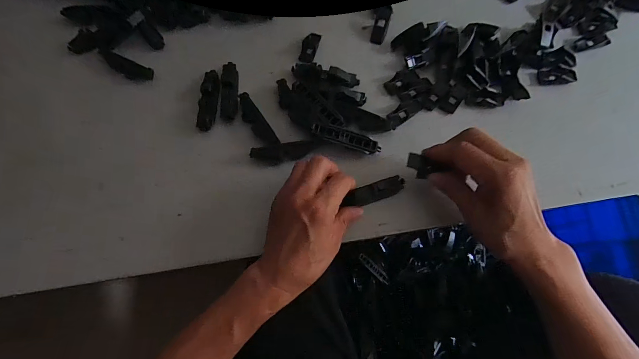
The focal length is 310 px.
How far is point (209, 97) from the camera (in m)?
0.362
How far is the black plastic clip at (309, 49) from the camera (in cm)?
39.1
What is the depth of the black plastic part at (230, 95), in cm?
37.2
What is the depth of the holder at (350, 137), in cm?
33.7
